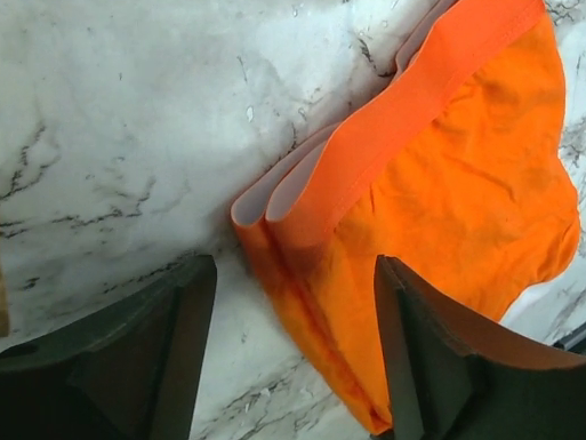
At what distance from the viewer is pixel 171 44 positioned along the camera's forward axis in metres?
0.124

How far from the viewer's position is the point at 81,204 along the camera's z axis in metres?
0.125

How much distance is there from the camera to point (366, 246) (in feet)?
0.589

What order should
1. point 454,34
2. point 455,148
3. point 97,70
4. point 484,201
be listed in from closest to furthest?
point 97,70, point 454,34, point 455,148, point 484,201

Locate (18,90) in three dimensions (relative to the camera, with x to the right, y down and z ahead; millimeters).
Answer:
(-65, -31, 108)

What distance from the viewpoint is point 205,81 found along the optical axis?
0.437 feet

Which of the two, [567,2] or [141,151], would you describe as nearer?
[141,151]

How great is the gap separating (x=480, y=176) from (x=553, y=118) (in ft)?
0.167

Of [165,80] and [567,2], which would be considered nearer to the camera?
[165,80]

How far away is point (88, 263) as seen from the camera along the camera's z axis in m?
0.132

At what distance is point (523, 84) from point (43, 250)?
197 mm

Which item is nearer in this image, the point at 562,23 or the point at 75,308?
the point at 75,308

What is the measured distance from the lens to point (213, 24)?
129 mm

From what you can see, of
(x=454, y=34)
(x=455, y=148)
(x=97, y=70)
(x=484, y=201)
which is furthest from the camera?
(x=484, y=201)

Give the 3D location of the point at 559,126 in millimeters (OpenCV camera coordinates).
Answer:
(139, -49, 226)

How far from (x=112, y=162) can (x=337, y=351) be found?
11.6 centimetres

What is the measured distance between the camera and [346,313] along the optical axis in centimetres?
18.0

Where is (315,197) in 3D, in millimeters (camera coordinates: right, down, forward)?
(7, -7, 144)

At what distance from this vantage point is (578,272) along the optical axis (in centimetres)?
39.2

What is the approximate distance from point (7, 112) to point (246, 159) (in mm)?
68

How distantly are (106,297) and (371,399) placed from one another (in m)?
0.143

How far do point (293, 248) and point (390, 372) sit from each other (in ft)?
0.161

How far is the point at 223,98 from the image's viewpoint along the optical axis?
5.45 inches
